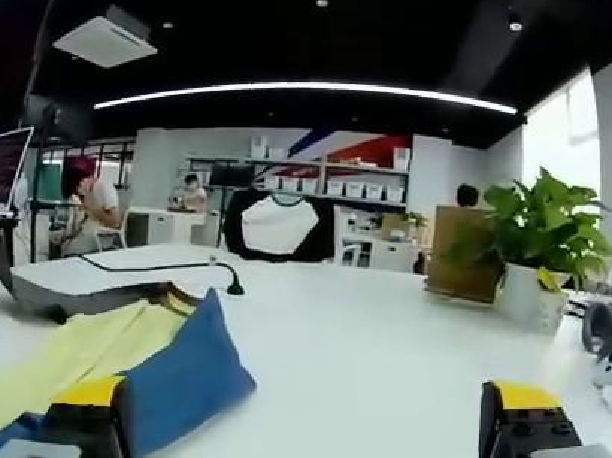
### How far are the garment at pixel (117,355) and the potted plant at pixel (544,231) from each other, in mm? A rough figure will do. Return JSON.
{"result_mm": 769}

### ok so the potted plant at pixel (544,231) and the garment at pixel (117,355), which one is further away from the camera in this shot
Return JSON.
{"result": "potted plant"}

### Give me the depth of pixel (421,343). Answer in mm. A rough figure will do. Return JSON.
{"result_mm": 454}

### Distance of pixel (363,325) from the lens, in mm? A rough figure will do. Return JSON.
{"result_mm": 525}

